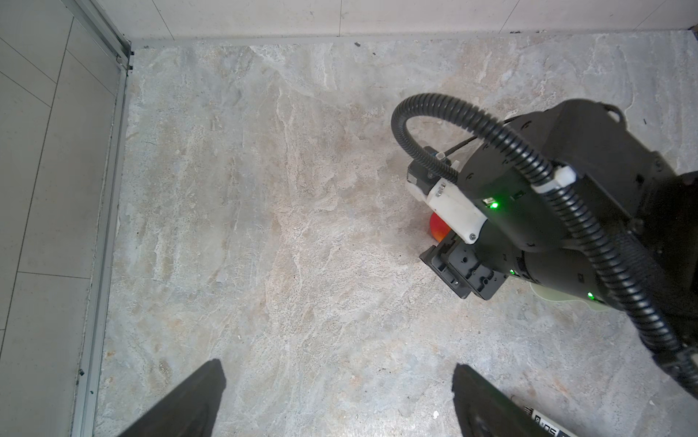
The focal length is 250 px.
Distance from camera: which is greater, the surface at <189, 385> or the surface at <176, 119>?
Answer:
The surface at <176, 119> is deeper.
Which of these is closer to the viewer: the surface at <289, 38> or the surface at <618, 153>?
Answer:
The closer one is the surface at <618, 153>.
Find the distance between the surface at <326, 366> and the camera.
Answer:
Somewhere near 30.9cm.
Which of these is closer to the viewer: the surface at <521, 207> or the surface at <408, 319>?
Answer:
the surface at <521, 207>
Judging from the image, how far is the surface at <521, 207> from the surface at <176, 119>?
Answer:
Just about 45.2cm.
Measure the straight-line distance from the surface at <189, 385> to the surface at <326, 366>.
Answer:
Close to 27.1cm.
